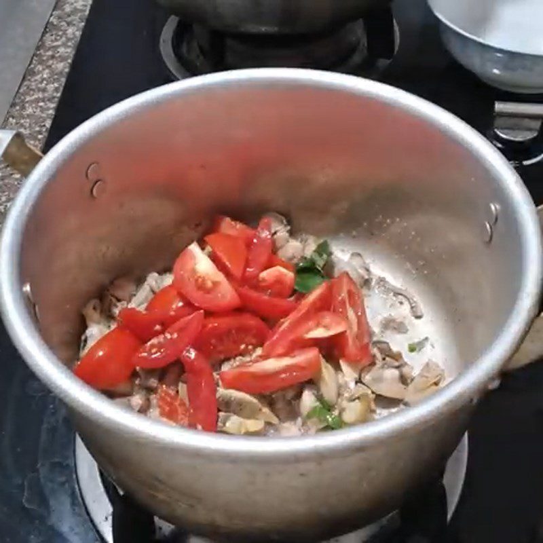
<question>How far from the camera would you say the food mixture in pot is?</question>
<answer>Approx. 71.1 centimeters</answer>
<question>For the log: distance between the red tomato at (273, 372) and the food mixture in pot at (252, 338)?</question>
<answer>Approx. 4.3 centimeters</answer>
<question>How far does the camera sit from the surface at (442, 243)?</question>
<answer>Approx. 72.8 centimeters</answer>
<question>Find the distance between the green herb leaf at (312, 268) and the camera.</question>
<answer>Approx. 74.3 centimeters</answer>
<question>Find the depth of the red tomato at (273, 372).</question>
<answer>Approx. 67.2 centimeters</answer>
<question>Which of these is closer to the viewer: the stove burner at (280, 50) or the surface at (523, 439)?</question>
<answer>The surface at (523, 439)</answer>
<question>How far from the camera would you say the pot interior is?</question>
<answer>Approx. 74.2 centimeters</answer>
